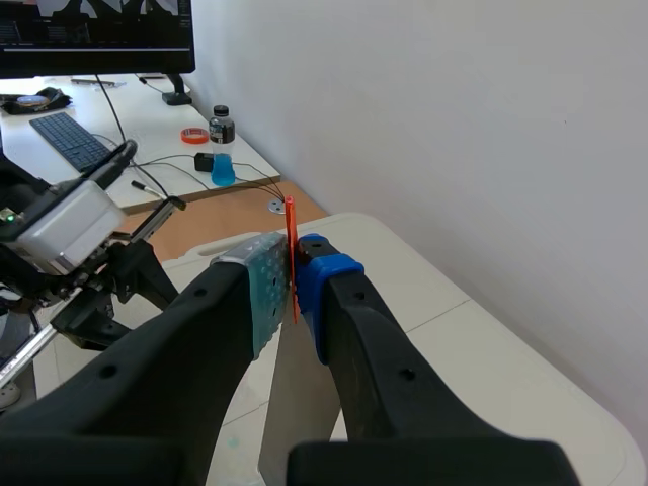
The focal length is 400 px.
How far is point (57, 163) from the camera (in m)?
1.134
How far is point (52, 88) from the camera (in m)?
1.454
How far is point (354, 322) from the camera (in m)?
0.080
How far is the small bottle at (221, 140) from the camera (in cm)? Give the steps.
Physical size ≈ 22.7 cm
Endpoints: (221, 105), (223, 185)
Apparent size = √((223 - 221)² + (185 - 105)²) = 80 px
Distance = focal length · physical size / apparent size = 400 · 22.7 / 80 = 113.5 cm
